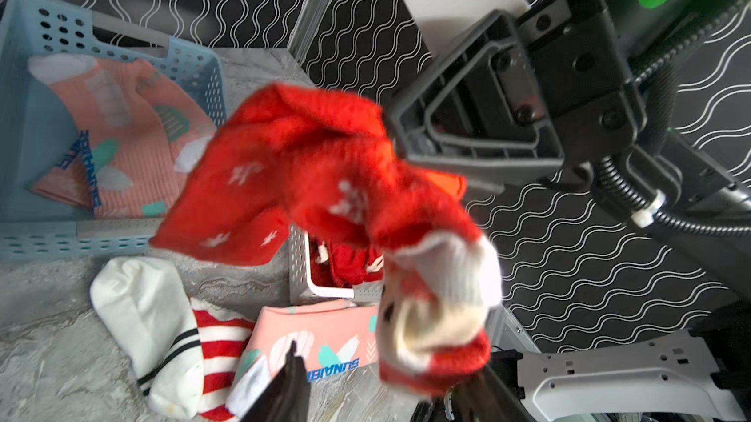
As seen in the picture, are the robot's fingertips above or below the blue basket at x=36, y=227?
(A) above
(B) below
(B)
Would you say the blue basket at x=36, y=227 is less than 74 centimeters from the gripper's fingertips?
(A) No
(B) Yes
(B)
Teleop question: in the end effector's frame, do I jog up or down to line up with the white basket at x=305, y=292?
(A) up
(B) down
(B)
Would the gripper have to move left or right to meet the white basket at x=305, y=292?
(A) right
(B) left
(B)
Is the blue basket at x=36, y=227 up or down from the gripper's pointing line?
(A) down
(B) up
(A)
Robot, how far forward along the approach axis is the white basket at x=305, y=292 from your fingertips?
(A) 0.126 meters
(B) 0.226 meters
(B)
